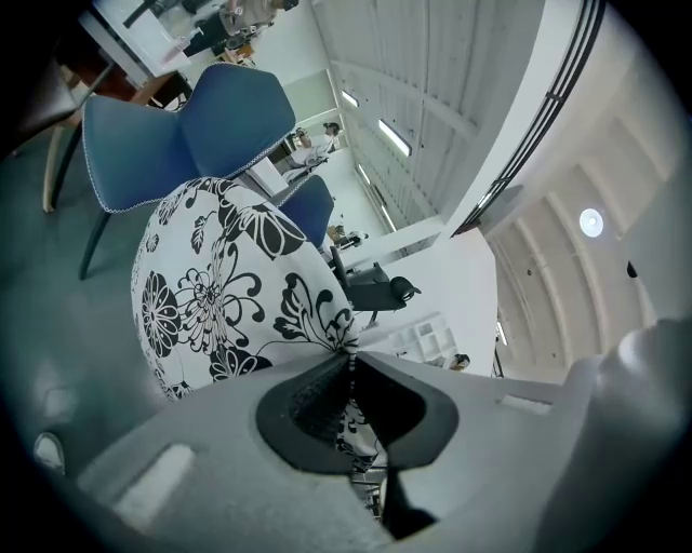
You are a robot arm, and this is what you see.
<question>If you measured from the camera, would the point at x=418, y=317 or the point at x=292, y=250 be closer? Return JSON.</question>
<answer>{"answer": "point at x=292, y=250"}</answer>
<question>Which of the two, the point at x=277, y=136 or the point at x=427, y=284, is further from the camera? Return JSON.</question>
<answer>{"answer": "point at x=427, y=284"}</answer>
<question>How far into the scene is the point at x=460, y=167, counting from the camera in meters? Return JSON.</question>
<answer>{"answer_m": 1.75}</answer>
